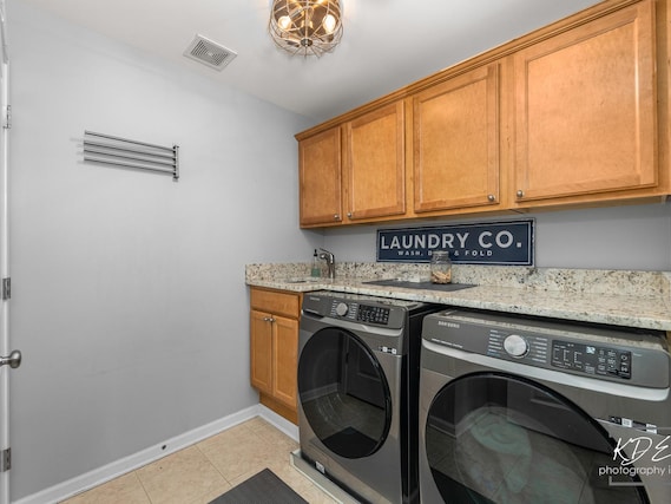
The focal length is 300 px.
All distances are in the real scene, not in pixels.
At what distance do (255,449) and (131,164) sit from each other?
1.91 meters

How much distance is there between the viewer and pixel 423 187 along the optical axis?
1909 mm

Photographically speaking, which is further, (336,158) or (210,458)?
(336,158)

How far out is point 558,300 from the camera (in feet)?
4.31

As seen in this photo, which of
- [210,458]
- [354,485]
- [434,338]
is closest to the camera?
[434,338]

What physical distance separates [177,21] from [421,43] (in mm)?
1351

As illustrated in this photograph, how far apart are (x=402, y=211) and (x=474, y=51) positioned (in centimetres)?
104

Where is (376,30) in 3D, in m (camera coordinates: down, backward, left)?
(-1.20, -1.65, -0.22)

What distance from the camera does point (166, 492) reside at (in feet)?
5.20

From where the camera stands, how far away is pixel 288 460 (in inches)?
71.7

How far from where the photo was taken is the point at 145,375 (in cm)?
184

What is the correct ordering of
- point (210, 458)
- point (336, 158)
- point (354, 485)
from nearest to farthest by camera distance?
point (354, 485), point (210, 458), point (336, 158)

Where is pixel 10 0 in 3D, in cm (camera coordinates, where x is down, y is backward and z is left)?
(-121, -145, 157)

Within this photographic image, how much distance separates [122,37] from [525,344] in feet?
8.21

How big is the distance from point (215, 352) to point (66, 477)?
3.00ft

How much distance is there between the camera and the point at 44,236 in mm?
1518

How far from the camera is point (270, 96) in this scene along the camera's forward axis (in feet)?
7.80

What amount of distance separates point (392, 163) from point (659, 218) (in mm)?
1365

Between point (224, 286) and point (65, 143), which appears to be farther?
point (224, 286)

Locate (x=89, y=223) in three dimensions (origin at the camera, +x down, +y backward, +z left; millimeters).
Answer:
(-154, -1645, 1343)

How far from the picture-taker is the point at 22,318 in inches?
57.2

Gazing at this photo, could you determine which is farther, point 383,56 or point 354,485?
point 383,56

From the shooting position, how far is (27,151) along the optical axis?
147 cm
